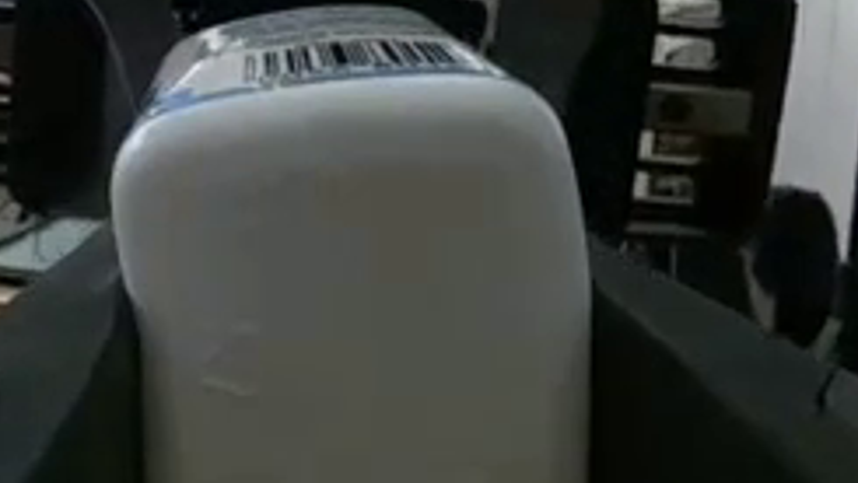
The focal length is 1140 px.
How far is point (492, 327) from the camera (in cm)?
8.6
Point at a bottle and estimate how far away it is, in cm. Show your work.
Location: (351, 344)
Edges: (142, 365), (588, 316)
Size in the image = √((588 − 142)² + (365 − 316)²) = 449 px
True size ≈ 3.4 cm
Depth = focal length × true size / size in the image = 1140 × 3.4 / 449 = 8.6 cm
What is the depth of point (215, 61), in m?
0.103
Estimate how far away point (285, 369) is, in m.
0.085
